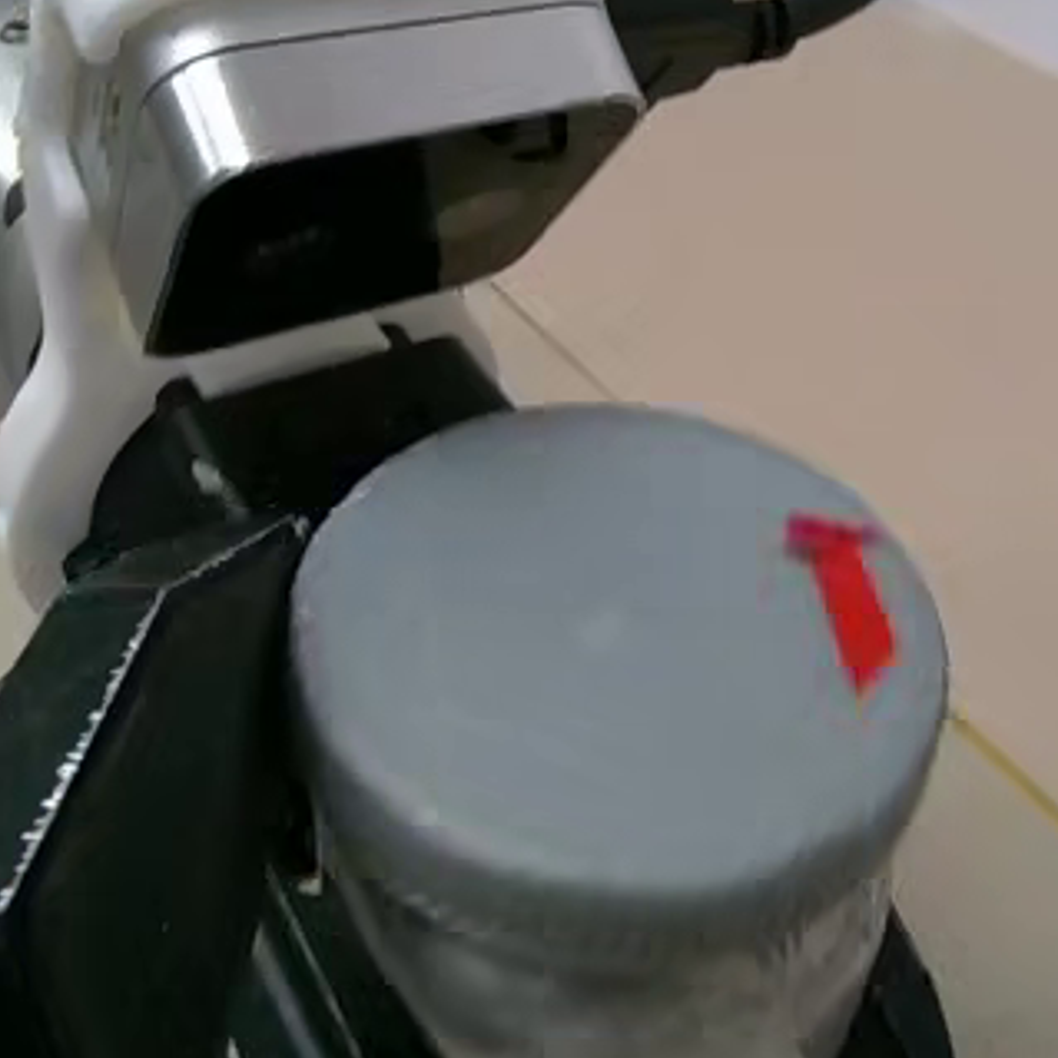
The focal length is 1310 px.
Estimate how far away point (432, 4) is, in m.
0.100
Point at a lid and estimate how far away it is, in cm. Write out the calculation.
Position in the image: (621, 658)
Endpoints: (300, 684), (943, 684)
Size in the image = 943 − 300 = 643 px
True size ≈ 4.5 cm
Distance from the camera = focal length × true size ÷ size in the image = 1310 × 4.5 ÷ 643 = 9.2 cm
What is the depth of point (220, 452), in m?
0.135
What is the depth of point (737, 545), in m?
0.099
